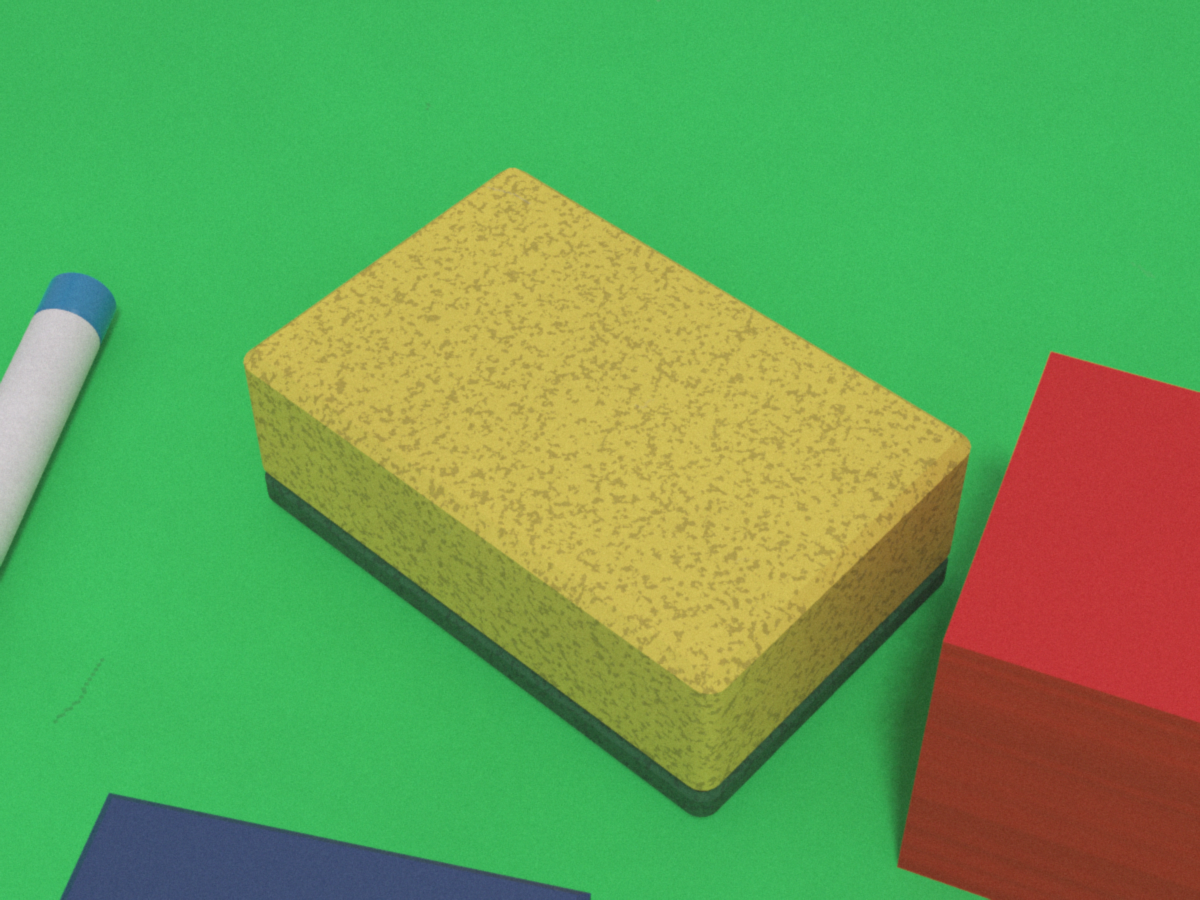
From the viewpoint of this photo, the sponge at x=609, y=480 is 29.5 centimetres away.
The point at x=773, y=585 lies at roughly 28.3 centimetres from the camera.
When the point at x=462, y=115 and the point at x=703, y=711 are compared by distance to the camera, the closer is the point at x=703, y=711.
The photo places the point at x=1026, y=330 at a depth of 36.3 centimetres.
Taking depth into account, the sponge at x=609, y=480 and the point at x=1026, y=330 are 10.3 centimetres apart.
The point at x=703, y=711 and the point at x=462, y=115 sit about 16.6 centimetres from each other.
